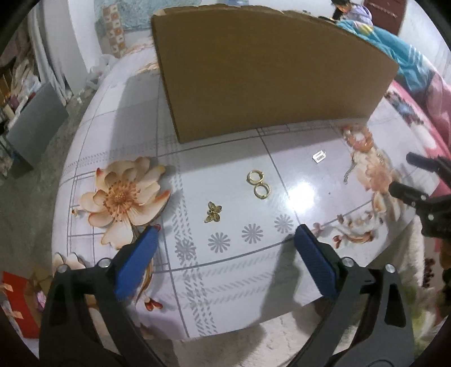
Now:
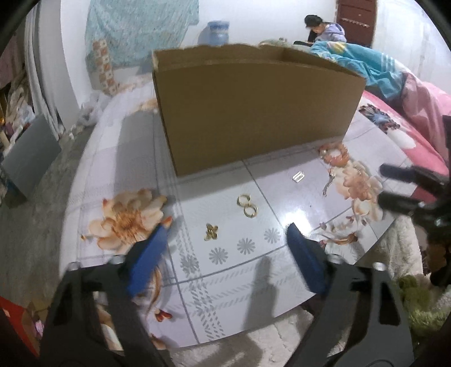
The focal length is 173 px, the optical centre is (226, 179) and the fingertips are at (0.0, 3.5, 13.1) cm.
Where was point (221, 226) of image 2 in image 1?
[226, 206]
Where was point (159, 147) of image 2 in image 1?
[163, 110]
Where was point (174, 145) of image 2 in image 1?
[176, 105]
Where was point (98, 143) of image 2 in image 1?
[98, 106]
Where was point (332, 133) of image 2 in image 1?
[357, 113]
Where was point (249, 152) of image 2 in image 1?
[264, 121]
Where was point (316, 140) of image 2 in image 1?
[339, 118]
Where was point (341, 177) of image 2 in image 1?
[363, 165]
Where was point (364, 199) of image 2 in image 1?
[384, 193]
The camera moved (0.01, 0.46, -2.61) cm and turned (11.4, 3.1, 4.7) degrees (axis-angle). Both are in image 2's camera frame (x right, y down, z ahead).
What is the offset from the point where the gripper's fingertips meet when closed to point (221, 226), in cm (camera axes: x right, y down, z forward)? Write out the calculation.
Same point in image 1: (226, 206)
Lens distortion: small
Corrected for the turn = (226, 206) rotated by (-11.4, -3.1, -4.7) degrees = (220, 243)
Shift in y = 243 - 226 = 17 px
Pixels from centre = 243 - 179 = 64 px
Depth = (focal length * move down - pixels from centre * move ahead) / shift = (173 * 0.46 - 64 * (-2.61)) / 17 = (79.58 - (-167.04)) / 17 = 246.62 / 17 = 14.5 cm
Right of the camera = (x - centre x) * depth / focal length = (221 - 226) * 14.5 / 173 = -0.4 cm
Down from the camera = (y - centre y) * depth / focal length = (226 - 179) * 14.5 / 173 = 3.9 cm
From the fingertips = (right, down, depth) - fingertips = (-0.4, 3.9, 14.5) - (0.0, 3.5, 13.1) = (-0.4, 0.4, 1.4) cm
Is that point where the fingertips would close? maybe
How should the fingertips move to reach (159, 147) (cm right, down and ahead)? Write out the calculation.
Same point in image 1: (163, 110)
Lens distortion: too large to triangulate
Estimated depth ≈ 21.5 cm
Right of the camera ≈ -8.9 cm
Down from the camera ≈ -4.2 cm
From the fingertips = (right, down, depth) - fingertips = (-8.9, -4.2, 21.5) - (0.0, 3.5, 13.1) = (-8.9, -7.7, 8.4) cm
Is that point where the fingertips would close? no
